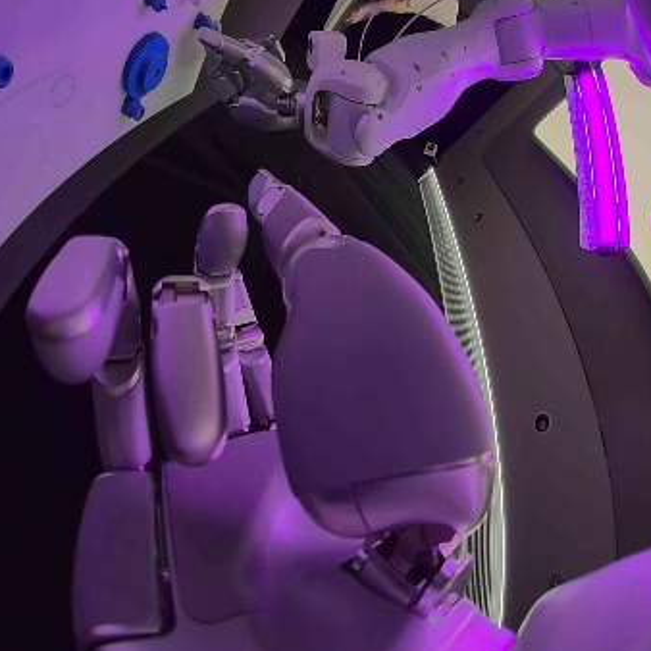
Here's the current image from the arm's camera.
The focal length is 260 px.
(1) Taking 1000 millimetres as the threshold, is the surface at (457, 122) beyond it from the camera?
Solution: yes
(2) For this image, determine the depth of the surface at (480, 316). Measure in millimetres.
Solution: 1637 millimetres
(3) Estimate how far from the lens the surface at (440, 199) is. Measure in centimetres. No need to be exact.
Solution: 243 centimetres
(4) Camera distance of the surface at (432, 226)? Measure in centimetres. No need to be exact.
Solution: 242 centimetres
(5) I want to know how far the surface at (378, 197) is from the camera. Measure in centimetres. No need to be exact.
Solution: 183 centimetres
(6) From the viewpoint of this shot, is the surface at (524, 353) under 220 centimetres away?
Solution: yes
